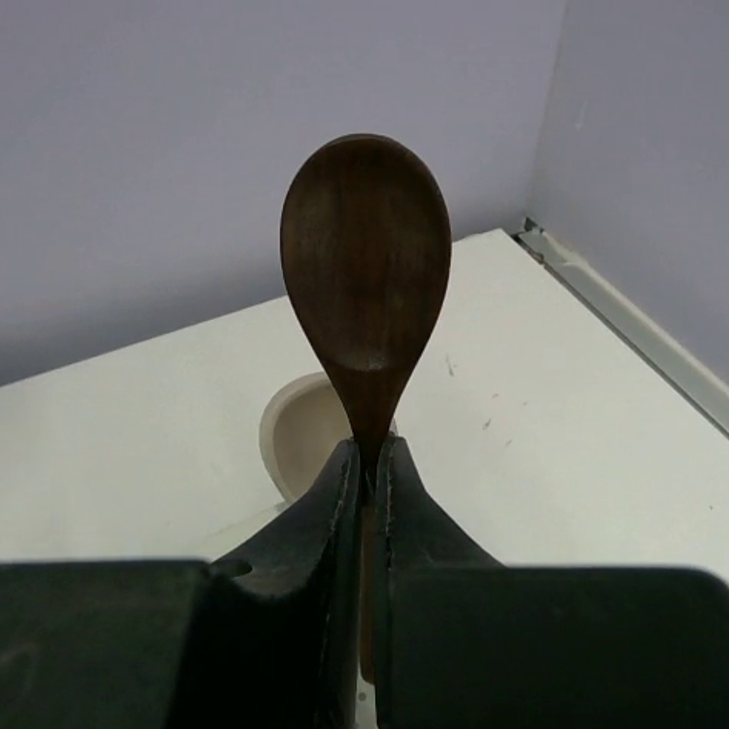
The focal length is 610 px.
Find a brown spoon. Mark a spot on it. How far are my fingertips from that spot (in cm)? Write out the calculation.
Where the fingertips would meet: pixel (375, 452), depth ≈ 14.9 cm
Brown spoon: pixel (365, 219), depth ≈ 11.6 cm
Forward = object depth - fingertip depth = 11.6 - 14.9 = -3.3 cm
Right of the fingertips ≈ -0.1 cm
Down from the fingertips ≈ -4.9 cm
Distance = sqrt(forward^2 + right^2 + down^2) = sqrt((-3.3)^2 + (-0.1)^2 + (-4.9)^2) = 5.9 cm
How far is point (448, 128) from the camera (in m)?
0.486
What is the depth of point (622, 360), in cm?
44.1
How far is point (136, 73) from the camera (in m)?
0.358
